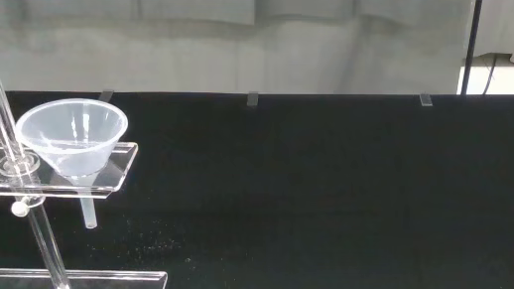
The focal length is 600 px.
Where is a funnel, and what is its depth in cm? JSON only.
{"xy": [71, 136], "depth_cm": 55.0}
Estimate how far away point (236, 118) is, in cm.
99.3
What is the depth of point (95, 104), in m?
0.556
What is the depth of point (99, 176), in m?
0.551
